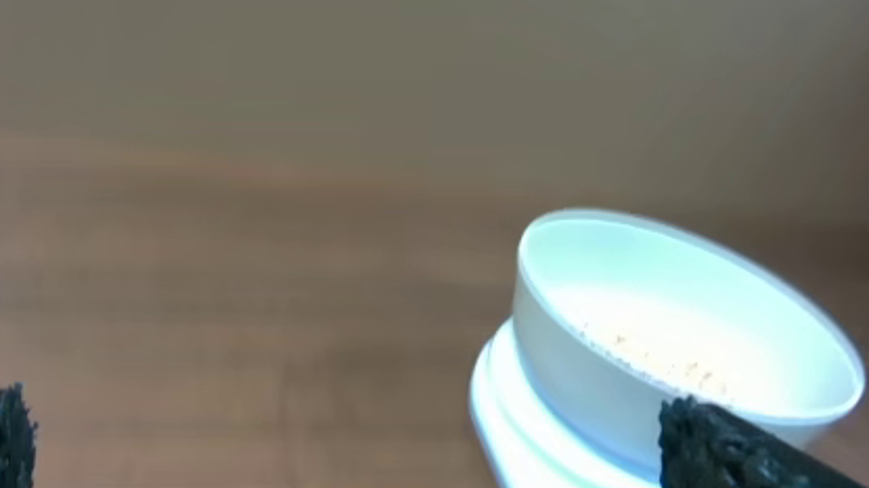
[request] my fingertips and the bowl at column 677, row 344: how far apart?
(A) 746 millimeters
(B) 369 millimeters
(C) 1508 millimeters
(D) 183 millimeters
[reply] B
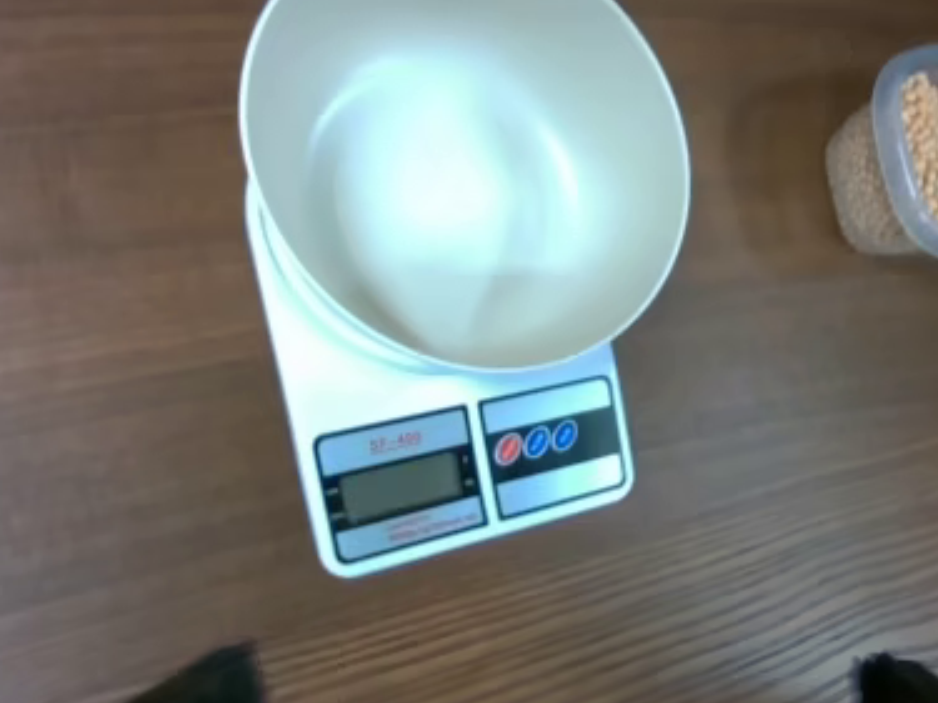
[request] my fingertips and the scale at column 474, row 456: how far apart?
(A) 558 millimeters
(B) 272 millimeters
(C) 65 millimeters
(D) 133 millimeters
[reply] B
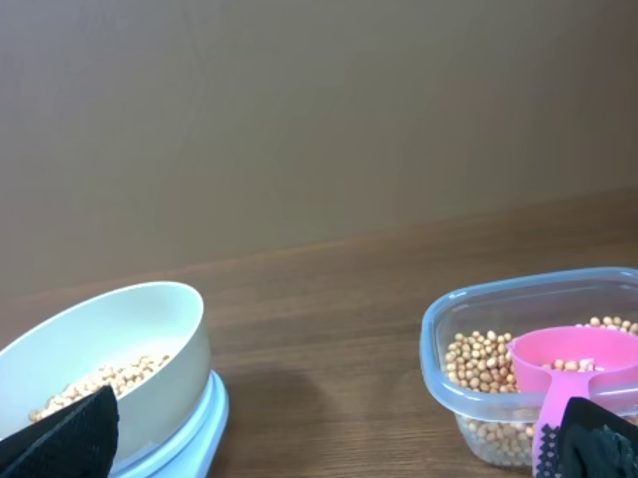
[request] my fingertips and the tub at column 459, row 367: how far apart?
(A) 237 millimeters
(B) 402 millimeters
[reply] A
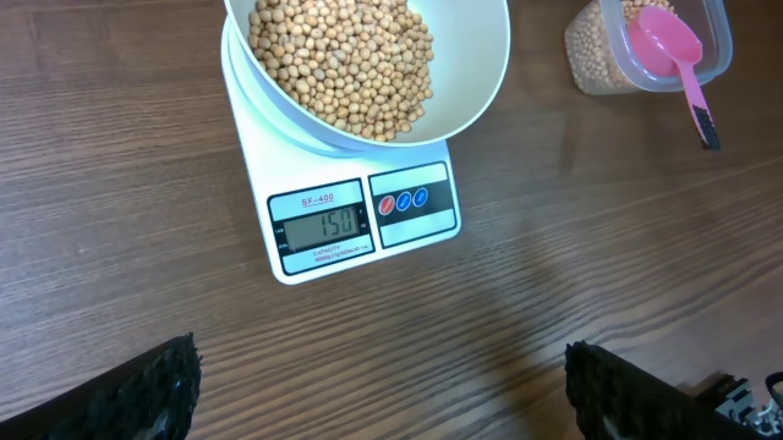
[request] my fingertips and the beans at column 343, row 61: how far apart?
(A) 203 millimeters
(B) 88 millimeters
(C) 58 millimeters
(D) 133 millimeters
[reply] A
